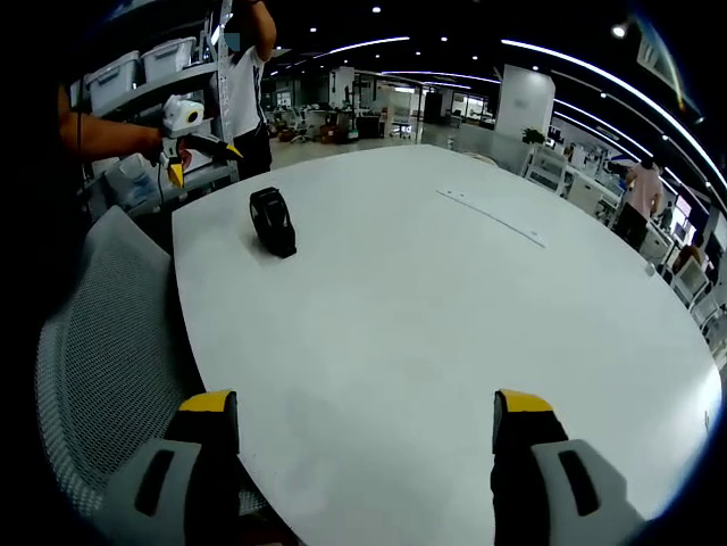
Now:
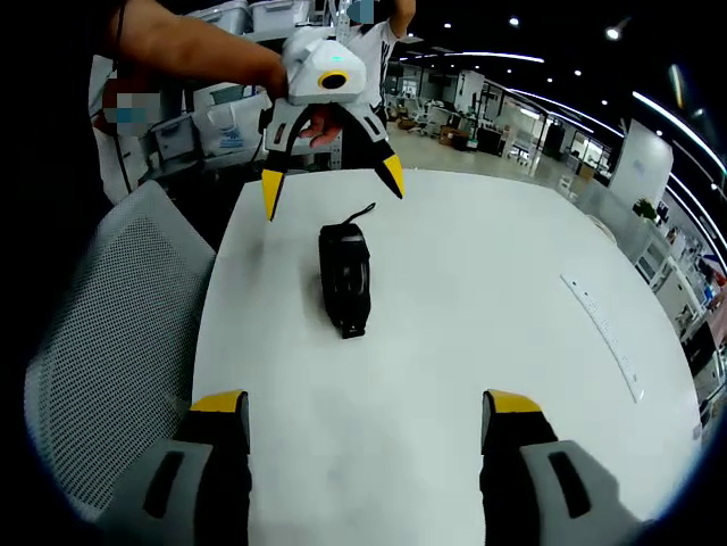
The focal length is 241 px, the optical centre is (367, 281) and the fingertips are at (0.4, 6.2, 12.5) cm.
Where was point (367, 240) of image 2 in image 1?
[282, 194]
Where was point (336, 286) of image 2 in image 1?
[269, 220]
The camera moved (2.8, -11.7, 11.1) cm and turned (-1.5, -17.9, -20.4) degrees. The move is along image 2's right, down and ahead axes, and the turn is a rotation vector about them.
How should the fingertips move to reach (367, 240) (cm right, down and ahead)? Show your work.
Same point in image 1: (282, 194)
Lens distortion: too large to triangulate
Depth ≈ 35.7 cm
Right of the camera ≈ 0.1 cm
Down from the camera ≈ -6.2 cm
From the fingertips = (right, down, depth) − fingertips = (0.1, -6.2, 35.7) − (0.4, 6.2, 12.5) = (-0.3, -12.4, 23.2) cm
Between the fingers? no
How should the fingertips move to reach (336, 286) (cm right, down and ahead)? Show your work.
Same point in image 1: (269, 220)
Lens distortion: too large to triangulate
Depth ≈ 21.8 cm
Right of the camera = (x − centre x) × depth / focal length = (336 − 367) × 21.8 / 241 = -2.8 cm
Down from the camera = (y − centre y) × depth / focal length = (286 − 281) × 21.8 / 241 = 0.5 cm
From the fingertips = (right, down, depth) − fingertips = (-2.8, 0.5, 21.8) − (0.4, 6.2, 12.5) = (-3.2, -5.7, 9.3) cm
Between the fingers? no
